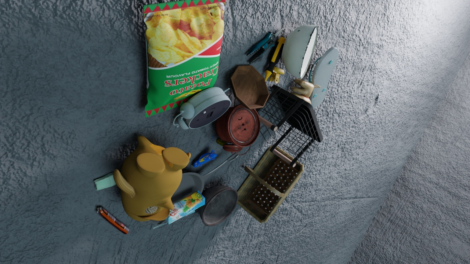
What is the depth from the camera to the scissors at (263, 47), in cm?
92.7
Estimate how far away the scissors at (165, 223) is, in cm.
99.5
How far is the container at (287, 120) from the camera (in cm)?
106.1
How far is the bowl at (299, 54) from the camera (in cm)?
96.8
